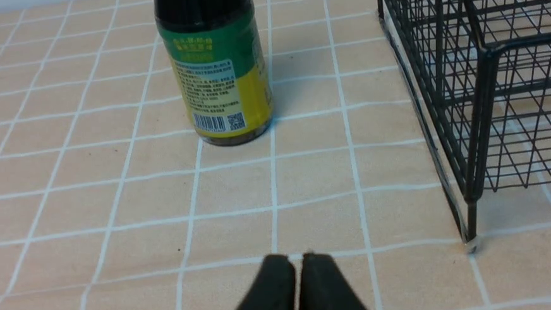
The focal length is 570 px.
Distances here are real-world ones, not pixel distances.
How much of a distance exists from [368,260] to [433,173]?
71mm

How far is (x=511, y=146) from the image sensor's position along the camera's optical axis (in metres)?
0.33

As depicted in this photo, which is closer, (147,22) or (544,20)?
(544,20)

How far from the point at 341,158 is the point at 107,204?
143 mm

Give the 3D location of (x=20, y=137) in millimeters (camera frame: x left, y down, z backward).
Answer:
(180, -12, -408)

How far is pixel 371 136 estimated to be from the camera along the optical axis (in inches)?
13.94

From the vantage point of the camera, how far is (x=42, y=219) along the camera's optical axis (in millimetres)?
343

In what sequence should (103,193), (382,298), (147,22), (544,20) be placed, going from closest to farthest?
1. (382,298)
2. (103,193)
3. (544,20)
4. (147,22)

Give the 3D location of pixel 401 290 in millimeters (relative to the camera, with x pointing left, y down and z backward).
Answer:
(-60, 64, -269)

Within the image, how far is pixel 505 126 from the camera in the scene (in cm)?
33.7

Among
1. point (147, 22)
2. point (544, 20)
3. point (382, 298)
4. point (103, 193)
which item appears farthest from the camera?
point (147, 22)

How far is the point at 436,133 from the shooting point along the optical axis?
337 millimetres

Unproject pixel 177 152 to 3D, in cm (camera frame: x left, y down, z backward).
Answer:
(6.3, -0.1, -37.0)

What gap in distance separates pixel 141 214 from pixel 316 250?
0.11 m

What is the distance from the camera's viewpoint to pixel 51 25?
0.53m

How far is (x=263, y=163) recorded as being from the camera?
1.150 ft

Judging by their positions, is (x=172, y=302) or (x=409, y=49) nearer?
(x=172, y=302)

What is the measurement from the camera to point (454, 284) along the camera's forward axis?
26.8 cm

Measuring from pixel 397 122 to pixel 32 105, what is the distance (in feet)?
0.89

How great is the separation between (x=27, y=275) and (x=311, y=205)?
15.9 cm

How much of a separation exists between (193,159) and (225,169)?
0.03m

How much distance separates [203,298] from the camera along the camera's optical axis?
0.928 ft
